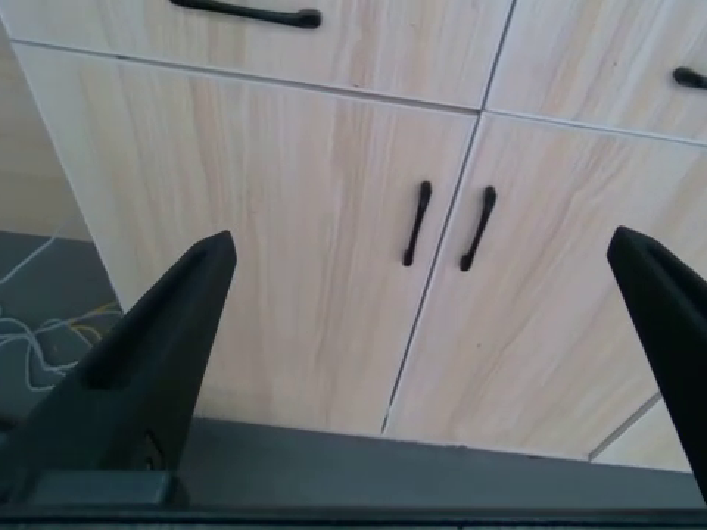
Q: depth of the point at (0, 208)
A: 134.9 cm
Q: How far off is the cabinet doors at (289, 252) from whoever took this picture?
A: 63.8 cm
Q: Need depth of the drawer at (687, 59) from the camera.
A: 42.2 cm
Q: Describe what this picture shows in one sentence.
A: A gripper with two black fingers is in front of a light wood-grain cabinet with black handles, and some loose cables lie on the left.
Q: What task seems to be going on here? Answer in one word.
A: Opening
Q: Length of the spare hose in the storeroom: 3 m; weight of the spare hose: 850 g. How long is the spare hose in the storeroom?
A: 3 m
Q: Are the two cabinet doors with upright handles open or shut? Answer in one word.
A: Shut
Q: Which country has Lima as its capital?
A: Lima is the capital of Peru.
